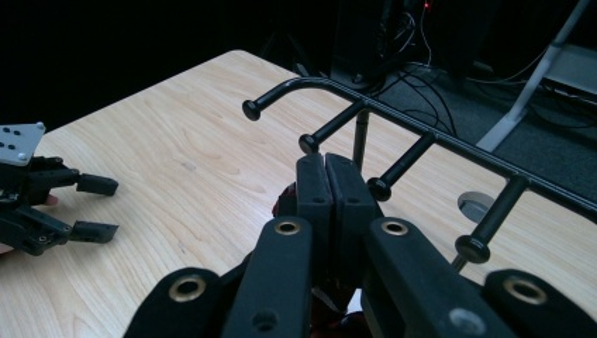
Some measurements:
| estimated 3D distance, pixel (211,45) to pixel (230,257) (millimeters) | 1094 |
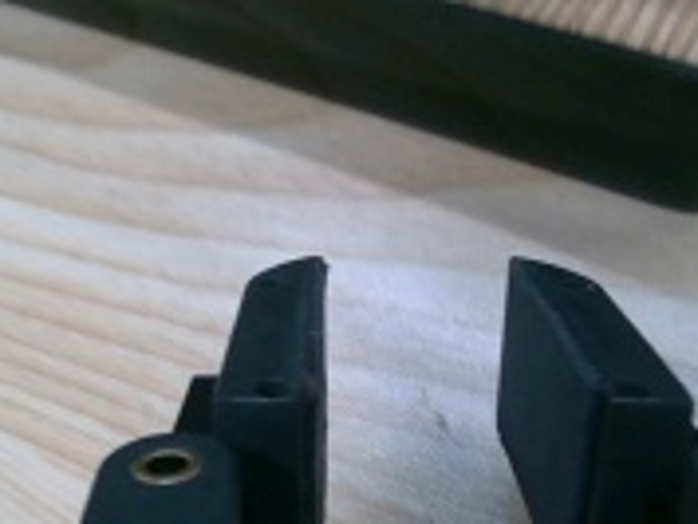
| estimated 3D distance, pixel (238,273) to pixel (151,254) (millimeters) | 18 |
